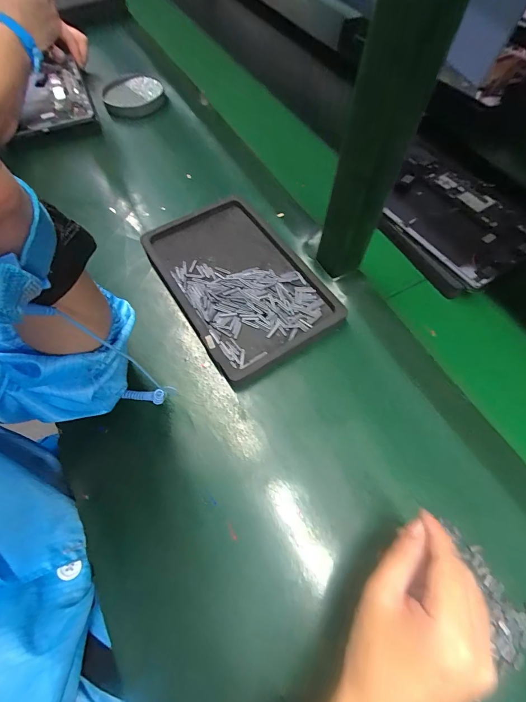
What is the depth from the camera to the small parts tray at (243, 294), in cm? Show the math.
Opposite edges: (184, 216), (282, 363)
Real size parallel to the image plane: about 22.2 cm
Size in pixels = sqrt((282 - 184)^2 + (363 - 216)^2) = 177 px
Focal length: about 330 px
Depth = focal length * real size / size in pixels = 330 * 22.2 / 177 = 41.4 cm
